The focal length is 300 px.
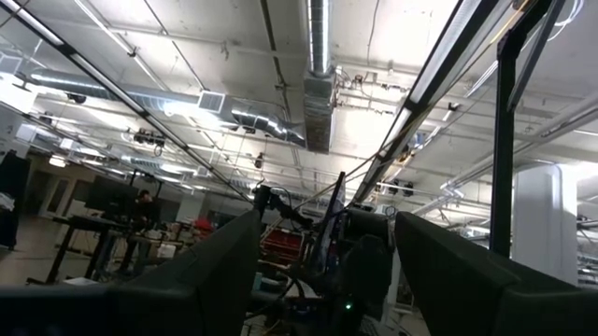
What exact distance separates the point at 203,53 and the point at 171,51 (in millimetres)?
348

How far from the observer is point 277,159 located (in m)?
4.955

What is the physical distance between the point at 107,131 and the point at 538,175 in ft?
18.850

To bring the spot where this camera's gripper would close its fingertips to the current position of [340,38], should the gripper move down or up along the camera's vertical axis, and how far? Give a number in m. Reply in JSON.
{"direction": "up", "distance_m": 1.060}

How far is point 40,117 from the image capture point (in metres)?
4.537

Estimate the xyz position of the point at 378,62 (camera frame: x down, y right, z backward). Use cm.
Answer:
(-90.2, 63.9, -249.5)

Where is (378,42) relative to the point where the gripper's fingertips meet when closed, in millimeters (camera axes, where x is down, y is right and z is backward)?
(-1002, 580, -2192)

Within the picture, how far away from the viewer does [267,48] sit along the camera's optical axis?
8.721ft

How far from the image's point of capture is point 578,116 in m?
2.191

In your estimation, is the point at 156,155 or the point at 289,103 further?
the point at 156,155

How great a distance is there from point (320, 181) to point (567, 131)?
338.6cm

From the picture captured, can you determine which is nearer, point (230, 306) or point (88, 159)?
point (230, 306)

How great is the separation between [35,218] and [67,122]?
158.0cm

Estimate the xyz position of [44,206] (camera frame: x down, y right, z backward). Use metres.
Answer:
(0.496, -3.575, -4.161)

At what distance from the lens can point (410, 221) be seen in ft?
0.302

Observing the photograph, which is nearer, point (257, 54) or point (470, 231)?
point (257, 54)

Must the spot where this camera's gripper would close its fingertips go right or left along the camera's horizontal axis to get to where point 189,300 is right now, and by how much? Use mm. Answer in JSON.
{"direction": "left", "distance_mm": 30}

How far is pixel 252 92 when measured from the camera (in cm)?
334.9

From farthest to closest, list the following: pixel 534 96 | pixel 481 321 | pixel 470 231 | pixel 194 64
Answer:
pixel 470 231, pixel 194 64, pixel 534 96, pixel 481 321

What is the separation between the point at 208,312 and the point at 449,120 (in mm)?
3252

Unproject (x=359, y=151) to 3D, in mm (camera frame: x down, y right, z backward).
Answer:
(-260, 771, -4060)

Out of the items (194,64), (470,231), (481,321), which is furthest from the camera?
(470,231)

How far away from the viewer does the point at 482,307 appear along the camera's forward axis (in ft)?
0.200

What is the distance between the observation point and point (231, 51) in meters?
2.788

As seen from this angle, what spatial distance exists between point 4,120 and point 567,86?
6.571 metres

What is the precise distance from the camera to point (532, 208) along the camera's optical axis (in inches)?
111.61

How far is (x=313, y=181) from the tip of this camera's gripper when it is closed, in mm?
5071
